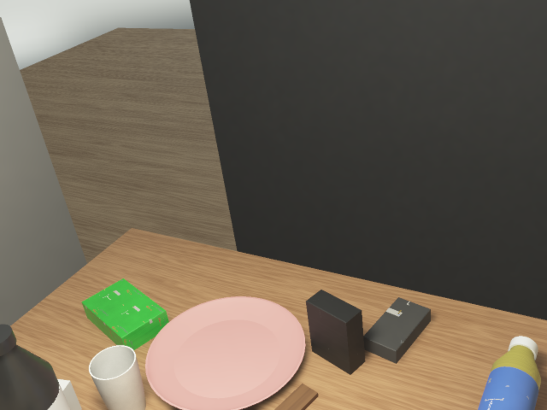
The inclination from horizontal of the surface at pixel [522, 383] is 25°.
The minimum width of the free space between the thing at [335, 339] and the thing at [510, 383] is 14.2 cm.
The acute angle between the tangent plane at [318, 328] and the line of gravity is 0°.
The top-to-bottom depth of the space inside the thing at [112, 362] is 7.3 cm.
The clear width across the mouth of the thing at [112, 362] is 5.0 cm.
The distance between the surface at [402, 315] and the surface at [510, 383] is 17.2 cm.
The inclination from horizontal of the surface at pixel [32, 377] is 63°.
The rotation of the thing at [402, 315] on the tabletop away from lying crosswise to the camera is 51°.
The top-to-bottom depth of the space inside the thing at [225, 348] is 1.3 cm.
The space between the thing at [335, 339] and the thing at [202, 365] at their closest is 0.7 cm.
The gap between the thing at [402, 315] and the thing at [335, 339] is 1.5 cm.
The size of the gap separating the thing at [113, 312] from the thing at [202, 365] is 0.6 cm.
